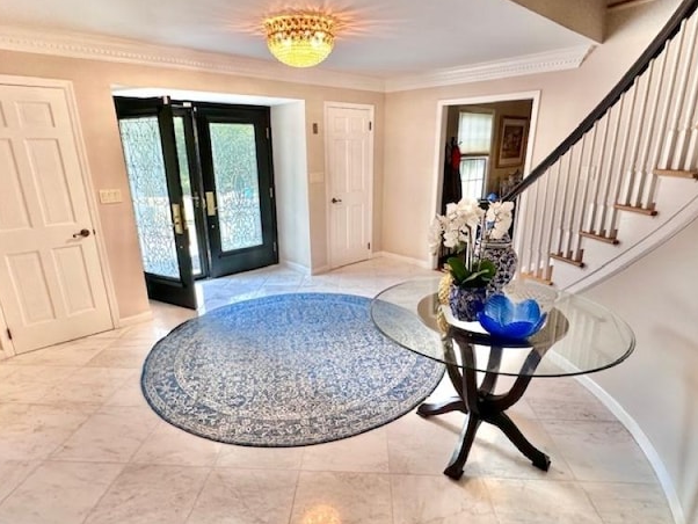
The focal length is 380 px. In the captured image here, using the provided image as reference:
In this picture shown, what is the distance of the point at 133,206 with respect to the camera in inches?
129

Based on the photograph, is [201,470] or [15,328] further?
[15,328]

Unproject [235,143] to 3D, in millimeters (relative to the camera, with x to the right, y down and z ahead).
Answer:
(-1350, -1416, 4509)

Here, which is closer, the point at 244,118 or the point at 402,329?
the point at 402,329

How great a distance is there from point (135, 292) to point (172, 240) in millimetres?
591

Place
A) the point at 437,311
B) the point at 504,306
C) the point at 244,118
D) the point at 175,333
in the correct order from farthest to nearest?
the point at 244,118 → the point at 175,333 → the point at 437,311 → the point at 504,306

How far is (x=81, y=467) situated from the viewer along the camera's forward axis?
185cm

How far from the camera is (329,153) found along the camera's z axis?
449 cm

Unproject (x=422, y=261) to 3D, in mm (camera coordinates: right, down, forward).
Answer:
(965, -6, 4996)

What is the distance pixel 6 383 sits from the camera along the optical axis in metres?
2.53

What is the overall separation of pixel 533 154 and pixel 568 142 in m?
1.30

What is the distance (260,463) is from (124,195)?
248cm

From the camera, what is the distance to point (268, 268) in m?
5.04

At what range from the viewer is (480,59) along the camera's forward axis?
3.61 m

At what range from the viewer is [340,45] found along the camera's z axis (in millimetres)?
3021

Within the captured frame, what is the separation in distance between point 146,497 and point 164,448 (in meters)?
0.31

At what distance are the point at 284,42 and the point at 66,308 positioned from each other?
2.67 metres

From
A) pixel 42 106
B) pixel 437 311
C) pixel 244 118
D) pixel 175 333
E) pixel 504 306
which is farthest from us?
pixel 244 118

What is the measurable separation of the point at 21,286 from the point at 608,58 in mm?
4888

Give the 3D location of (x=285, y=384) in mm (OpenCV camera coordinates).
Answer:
(-422, 816, 2506)

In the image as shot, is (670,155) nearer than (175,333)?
Yes

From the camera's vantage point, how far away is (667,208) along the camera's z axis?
1856 millimetres

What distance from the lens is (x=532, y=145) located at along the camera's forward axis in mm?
3681
